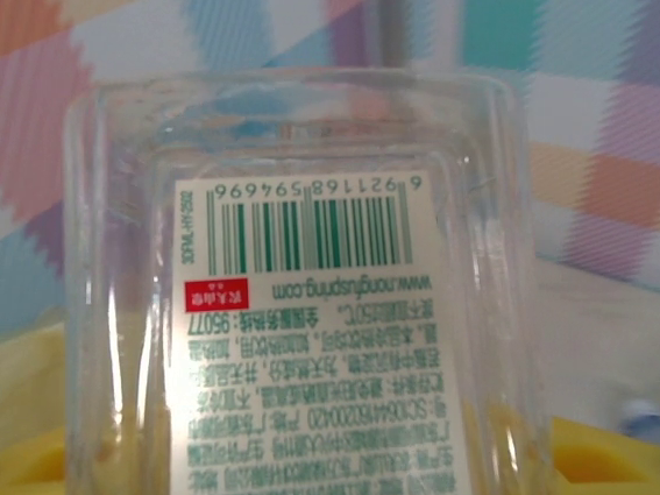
Q: Please tell me the depth of the surface at (33, 186) as seen from the camera. In centimetres, please. Just the number.
A: 27.3
Q: How far is it from the surface at (334, 63) over to the surface at (530, 421)? In centimetres, please. Just the number.
A: 48.5
Q: Between the surface at (290, 25) and the surface at (58, 233), what's closest to the camera?
A: surface at (58, 233)
